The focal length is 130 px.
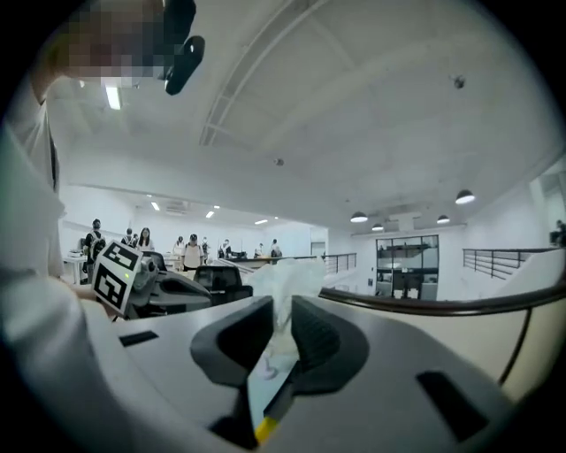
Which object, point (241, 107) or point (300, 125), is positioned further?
point (300, 125)

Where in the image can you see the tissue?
(287, 284)

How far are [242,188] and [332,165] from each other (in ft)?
7.743

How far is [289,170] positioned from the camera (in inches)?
142.78

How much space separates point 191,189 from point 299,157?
8.393 feet

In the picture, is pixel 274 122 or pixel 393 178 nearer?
pixel 274 122

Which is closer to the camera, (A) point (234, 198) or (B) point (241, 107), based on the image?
(B) point (241, 107)

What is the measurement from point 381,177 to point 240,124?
151.98 inches

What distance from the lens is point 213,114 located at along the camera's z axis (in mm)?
1684

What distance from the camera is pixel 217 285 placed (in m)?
0.776

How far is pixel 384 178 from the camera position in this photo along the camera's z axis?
3229mm

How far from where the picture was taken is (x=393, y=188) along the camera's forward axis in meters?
3.546

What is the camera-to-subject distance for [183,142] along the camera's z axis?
81.35 inches

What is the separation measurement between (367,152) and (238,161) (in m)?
3.028

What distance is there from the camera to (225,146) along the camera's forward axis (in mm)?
2608

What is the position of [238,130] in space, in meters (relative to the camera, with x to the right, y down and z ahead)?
(-0.929, -1.968, 2.264)

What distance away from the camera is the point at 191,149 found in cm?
218.3

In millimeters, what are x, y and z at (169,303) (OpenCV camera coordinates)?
(-174, 115, 147)
